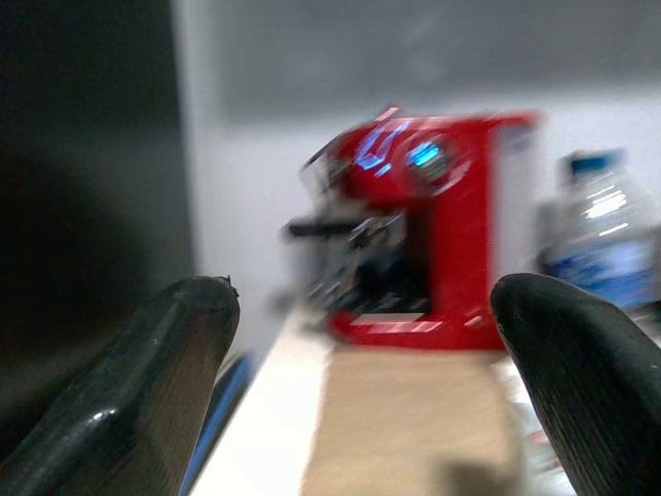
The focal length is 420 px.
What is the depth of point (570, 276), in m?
0.32
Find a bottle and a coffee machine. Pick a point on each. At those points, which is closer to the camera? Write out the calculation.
Bottle: pixel (604, 253), depth: about 31.0 cm
Coffee machine: pixel (450, 193), depth: about 47.7 cm
Comparison: 31.0 < 47.7
Closer to the camera: bottle
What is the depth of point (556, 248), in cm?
33.5
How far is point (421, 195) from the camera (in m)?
0.48
